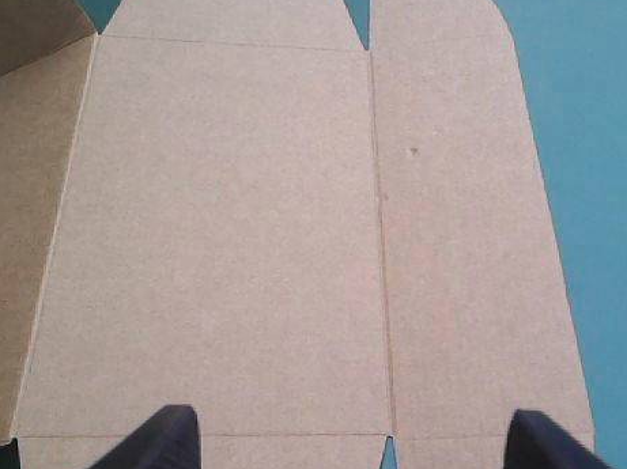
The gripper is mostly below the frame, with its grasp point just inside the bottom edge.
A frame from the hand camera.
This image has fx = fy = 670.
sideways move to the lid located at (225, 229):
Left: 7.3 cm.
the lid located at (225, 229) ahead of fingertips along the approach axis:
28.3 cm.
